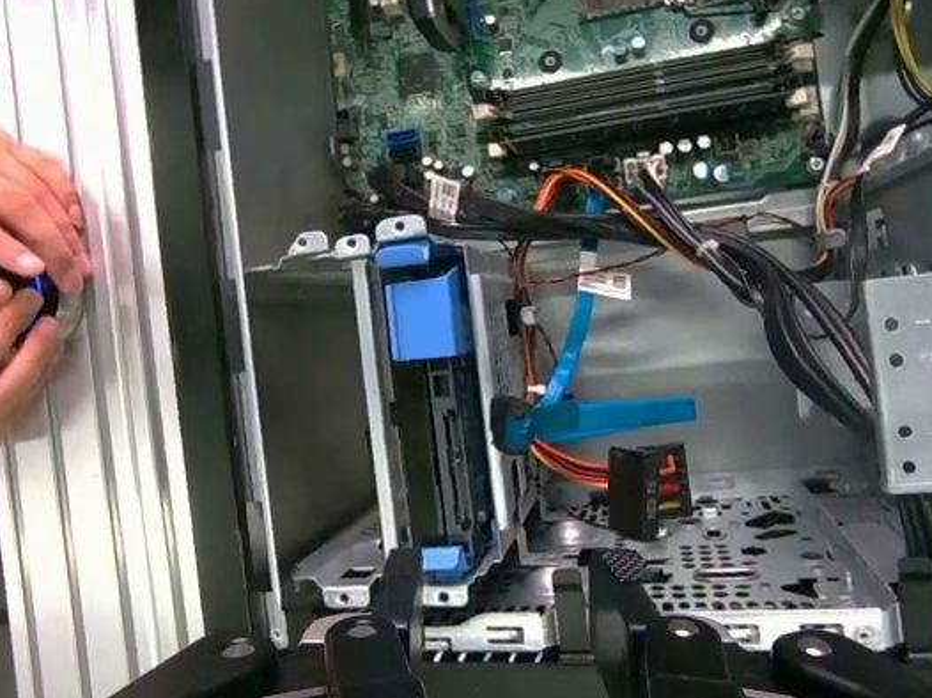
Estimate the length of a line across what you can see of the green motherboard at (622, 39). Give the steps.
Physical size ≈ 24.5 cm
Opposite edges: (332, 39), (808, 39)
Size in pixels = 808 - 332 = 476 px
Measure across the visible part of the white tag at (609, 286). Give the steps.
Physical size ≈ 2.4 cm
Opposite edges: (578, 286), (629, 286)
Size in pixels = 629 - 578 = 51 px
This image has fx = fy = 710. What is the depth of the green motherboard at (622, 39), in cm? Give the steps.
Depth = focal length × physical size / size in pixels = 710 × 24.5 / 476 = 36.5 cm
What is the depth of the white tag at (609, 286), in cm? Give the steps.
Depth = focal length × physical size / size in pixels = 710 × 2.4 / 51 = 33.4 cm
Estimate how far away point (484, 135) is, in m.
0.352
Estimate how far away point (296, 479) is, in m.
0.287
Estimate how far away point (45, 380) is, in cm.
45.0
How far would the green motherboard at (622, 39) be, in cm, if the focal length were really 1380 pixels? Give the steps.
Depth = focal length × physical size / size in pixels = 1380 × 24.5 / 476 = 71.0 cm
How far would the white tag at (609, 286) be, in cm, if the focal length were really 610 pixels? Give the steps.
Depth = focal length × physical size / size in pixels = 610 × 2.4 / 51 = 28.7 cm
